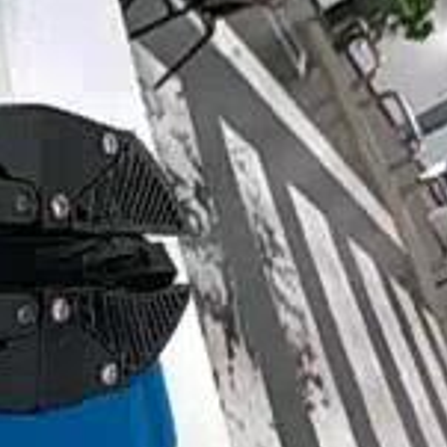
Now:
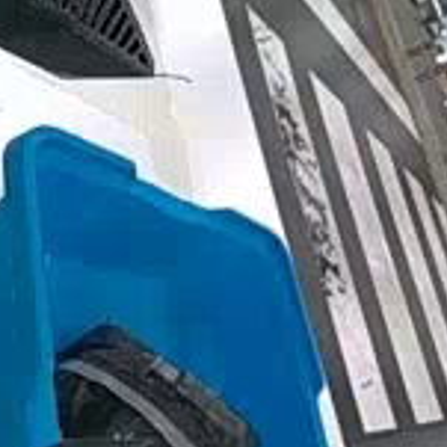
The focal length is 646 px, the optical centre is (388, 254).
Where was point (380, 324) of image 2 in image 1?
[373, 444]
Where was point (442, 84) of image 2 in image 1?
[425, 197]
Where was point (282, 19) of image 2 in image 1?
[258, 134]
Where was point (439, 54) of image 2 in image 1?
[420, 171]
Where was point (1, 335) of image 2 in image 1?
out of view
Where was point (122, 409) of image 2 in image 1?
out of view
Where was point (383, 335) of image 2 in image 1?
out of view
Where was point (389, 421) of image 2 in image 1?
out of view
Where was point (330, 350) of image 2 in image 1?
out of view
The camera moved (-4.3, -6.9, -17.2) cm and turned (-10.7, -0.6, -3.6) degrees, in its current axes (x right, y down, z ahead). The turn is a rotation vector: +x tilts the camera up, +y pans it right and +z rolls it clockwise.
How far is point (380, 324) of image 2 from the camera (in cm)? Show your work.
Match in image 1: (373, 444)
Lens distortion: small
Without the rotation = (373, 444) rotated by (10.7, 0.6, 3.6) degrees = (372, 317)
Disparity in x = 372 - 380 = -8 px, too small to triangulate
Depth ≈ 339.3 cm
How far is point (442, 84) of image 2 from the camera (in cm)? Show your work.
Match in image 1: (425, 197)
Lens distortion: small
Without the rotation = (425, 197) rotated by (10.7, 0.6, 3.6) degrees = (441, 75)
Disparity in y = 75 - 84 = -9 px, too small to triangulate
Depth ≈ 756.0 cm
